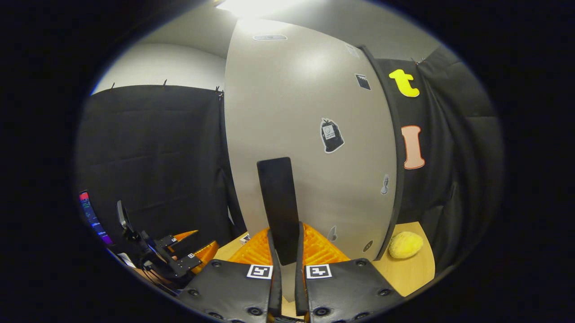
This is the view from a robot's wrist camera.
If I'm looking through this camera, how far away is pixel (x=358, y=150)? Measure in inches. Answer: About 8.4 inches.
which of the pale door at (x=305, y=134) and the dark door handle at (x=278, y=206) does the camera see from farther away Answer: It would be the pale door.
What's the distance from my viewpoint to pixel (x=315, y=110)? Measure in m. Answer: It's roughly 0.179 meters from the lens.
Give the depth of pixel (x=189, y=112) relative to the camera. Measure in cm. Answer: That's 82.0 centimeters.
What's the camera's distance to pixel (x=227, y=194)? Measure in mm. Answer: Depth: 1066 millimeters.
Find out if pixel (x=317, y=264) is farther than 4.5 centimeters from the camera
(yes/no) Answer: Yes.
